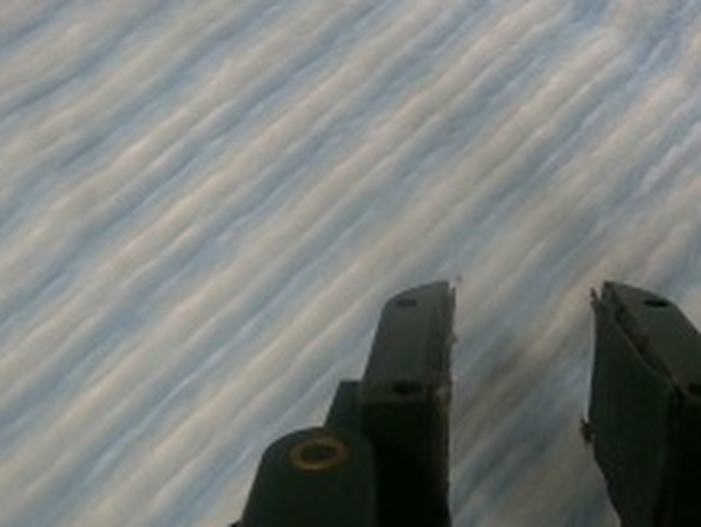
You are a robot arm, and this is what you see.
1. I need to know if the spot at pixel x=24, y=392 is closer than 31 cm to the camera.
yes
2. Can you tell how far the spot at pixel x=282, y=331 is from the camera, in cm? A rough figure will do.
roughly 14 cm
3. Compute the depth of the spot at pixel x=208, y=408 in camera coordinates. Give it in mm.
roughly 138 mm
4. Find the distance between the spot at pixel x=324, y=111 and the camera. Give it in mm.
roughly 161 mm
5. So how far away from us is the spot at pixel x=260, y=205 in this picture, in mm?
roughly 154 mm
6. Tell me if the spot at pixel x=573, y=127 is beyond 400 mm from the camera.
no
